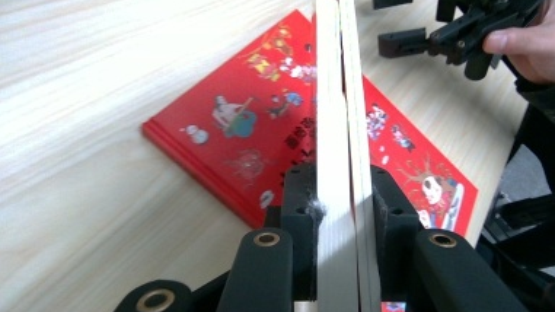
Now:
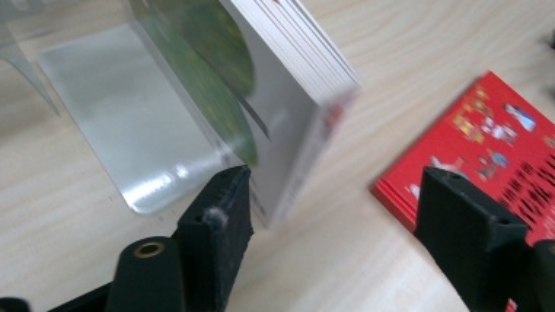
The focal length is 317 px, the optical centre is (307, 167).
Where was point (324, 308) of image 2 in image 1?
[67, 265]
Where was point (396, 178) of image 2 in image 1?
[171, 118]
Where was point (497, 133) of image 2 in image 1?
[295, 72]
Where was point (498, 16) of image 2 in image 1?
out of view
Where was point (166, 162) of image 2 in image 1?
out of view
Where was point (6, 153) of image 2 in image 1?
out of view
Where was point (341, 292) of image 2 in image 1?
[93, 245]
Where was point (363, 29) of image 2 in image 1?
out of view
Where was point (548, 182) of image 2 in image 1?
hidden
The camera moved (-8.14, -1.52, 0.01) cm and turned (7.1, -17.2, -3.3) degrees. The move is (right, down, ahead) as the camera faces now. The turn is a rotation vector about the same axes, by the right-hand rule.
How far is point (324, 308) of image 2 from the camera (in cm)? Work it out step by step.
Match in image 1: (67, 265)
Lens distortion: small
Without the rotation = (67, 265) rotated by (-7.1, 17.2, 3.3) degrees = (181, 280)
Shift in x = 181 - 324 = -143 px
Pixels from centre = 181 - 307 = -126 px
Depth = (focal length * move right - pixels from centre * move ahead) / shift = (317 * (-8.14) - (-126) * 0.01) / (-143) = (-2580.38 - (-1.26)) / (-143) = -2579.12 / (-143) = 18.0 cm
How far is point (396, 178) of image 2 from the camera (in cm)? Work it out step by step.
Match in image 1: (171, 118)
Lens distortion: small
Without the rotation = (171, 118) rotated by (-7.1, 17.2, 3.3) degrees = (276, 156)
Shift in x = 276 - 396 = -120 px
Pixels from centre = 276 - 307 = -31 px
Depth = (focal length * move right - pixels from centre * move ahead) / shift = (317 * (-8.14) - (-31) * 0.01) / (-120) = (-2580.38 - (-0.31)) / (-120) = -2580.07 / (-120) = 21.5 cm
